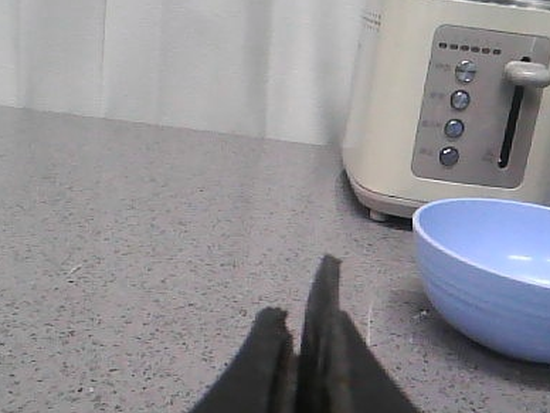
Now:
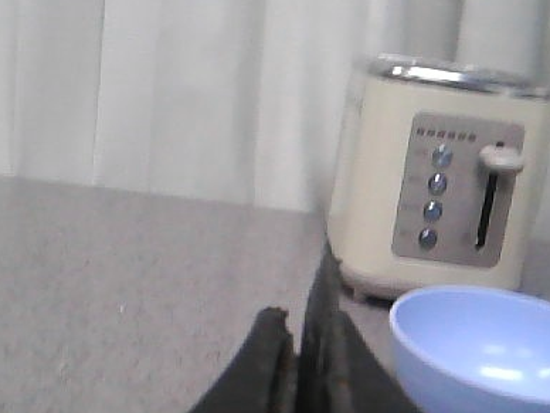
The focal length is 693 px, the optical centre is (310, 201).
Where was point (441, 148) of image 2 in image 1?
[464, 62]
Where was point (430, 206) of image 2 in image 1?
[451, 123]
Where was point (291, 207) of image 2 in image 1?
[304, 140]
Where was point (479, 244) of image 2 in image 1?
[503, 163]
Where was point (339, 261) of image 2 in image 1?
[355, 184]
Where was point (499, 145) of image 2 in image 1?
[525, 60]
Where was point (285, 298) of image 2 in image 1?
[299, 220]
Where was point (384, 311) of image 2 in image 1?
[405, 226]
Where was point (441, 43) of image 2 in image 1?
out of view
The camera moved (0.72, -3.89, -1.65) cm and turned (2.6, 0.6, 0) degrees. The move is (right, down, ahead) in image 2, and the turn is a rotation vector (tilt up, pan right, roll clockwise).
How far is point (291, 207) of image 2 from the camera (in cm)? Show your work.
Match in image 1: (304, 140)
Lens distortion: small
Without the rotation = (304, 140) rotated by (-2.6, -0.6, 0) degrees = (297, 172)
Disparity in y = 172 - 207 = -35 px
Pixels from centre = 172 - 201 = -29 px
Depth = (focal length * move down - pixels from centre * move ahead) / disparity = (693 * (-3.89) - (-29) * (-1.65)) / (-35) = (-2695.77 - 47.85) / (-35) = -2743.62 / (-35) = 78.4 cm
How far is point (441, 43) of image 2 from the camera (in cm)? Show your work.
Match in image 1: out of view, so can't triangulate
Depth by eye ~ 78.9 cm
